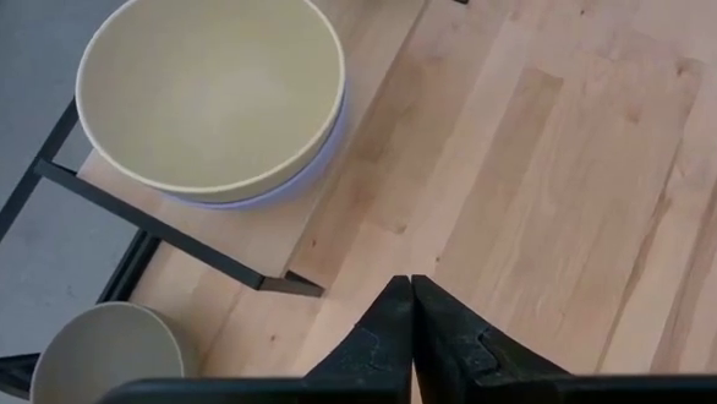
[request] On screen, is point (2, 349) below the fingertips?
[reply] Yes.
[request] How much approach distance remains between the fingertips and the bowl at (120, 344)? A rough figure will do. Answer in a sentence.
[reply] Projected onto the approach axis, the distance from the fingertips to the bowl at (120, 344) comes to 24 cm.
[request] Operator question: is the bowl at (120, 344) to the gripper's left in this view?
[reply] Yes.
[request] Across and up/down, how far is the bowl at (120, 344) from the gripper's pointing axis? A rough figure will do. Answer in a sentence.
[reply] The alignment correction needed for the bowl at (120, 344) in the gripper's frame is 28 cm to the left and 20 cm down.
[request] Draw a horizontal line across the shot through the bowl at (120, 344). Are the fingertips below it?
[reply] No.
